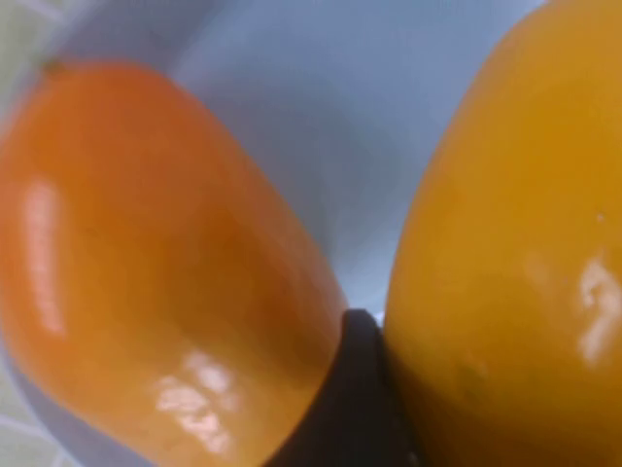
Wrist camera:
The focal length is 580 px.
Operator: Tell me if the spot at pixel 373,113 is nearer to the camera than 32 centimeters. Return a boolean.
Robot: True
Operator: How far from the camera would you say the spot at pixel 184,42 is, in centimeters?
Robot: Roughly 14.0 centimeters from the viewpoint.
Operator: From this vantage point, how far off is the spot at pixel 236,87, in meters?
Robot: Roughly 0.146 meters from the viewpoint.
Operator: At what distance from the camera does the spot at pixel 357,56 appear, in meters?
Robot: Around 0.145 meters.
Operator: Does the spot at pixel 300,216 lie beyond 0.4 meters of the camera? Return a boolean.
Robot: False
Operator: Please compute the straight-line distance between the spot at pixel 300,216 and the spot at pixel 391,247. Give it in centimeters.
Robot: About 2.8 centimeters, straight-line.
